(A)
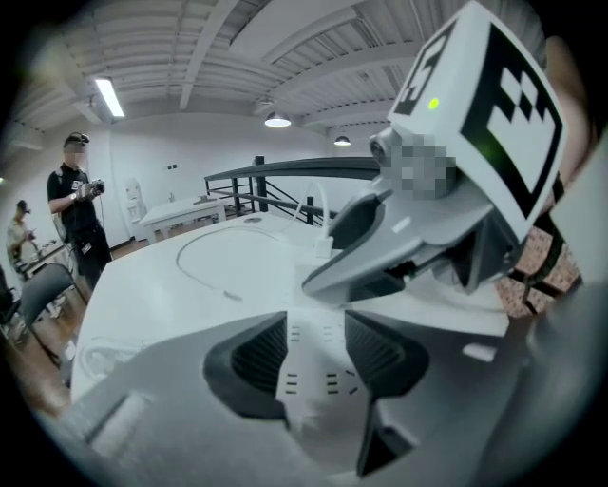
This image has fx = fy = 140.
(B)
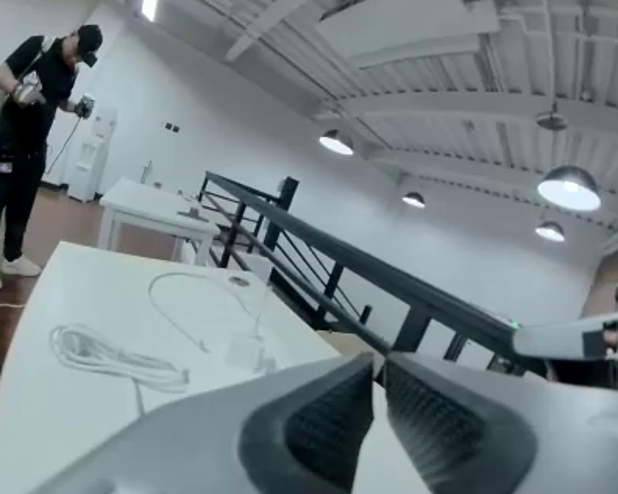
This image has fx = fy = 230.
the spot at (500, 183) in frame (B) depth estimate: 294 centimetres
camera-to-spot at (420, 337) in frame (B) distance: 54 centimetres
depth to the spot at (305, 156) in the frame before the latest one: 439 centimetres
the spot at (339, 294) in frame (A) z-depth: 11 centimetres
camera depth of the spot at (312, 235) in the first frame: 39 centimetres
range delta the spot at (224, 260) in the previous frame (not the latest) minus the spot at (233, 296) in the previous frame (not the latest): 8 centimetres
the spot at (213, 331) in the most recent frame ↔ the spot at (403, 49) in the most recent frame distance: 235 centimetres
